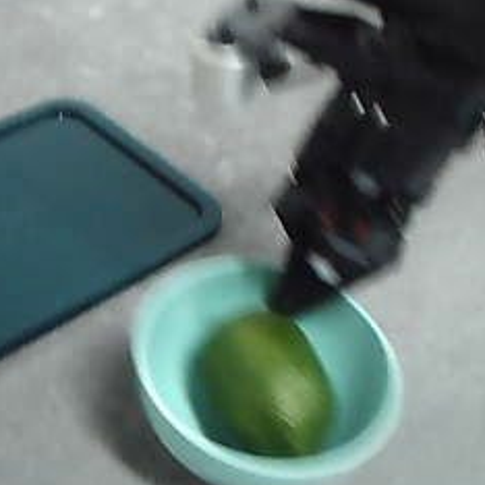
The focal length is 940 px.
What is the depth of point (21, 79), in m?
0.686
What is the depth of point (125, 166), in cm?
62.9
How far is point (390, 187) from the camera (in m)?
0.439
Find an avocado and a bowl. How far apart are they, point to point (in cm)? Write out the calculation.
Avocado: pixel (268, 382), depth ≈ 44.8 cm
Bowl: pixel (355, 448), depth ≈ 42.9 cm
Gap in the image plane ≈ 4.8 cm
Depth gap = 44.8 - 42.9 = 1.9 cm
Total distance = sqrt(gap in the image plane^2 + depth gap^2) = sqrt(4.8^2 + 1.9^2) = 5.2 cm
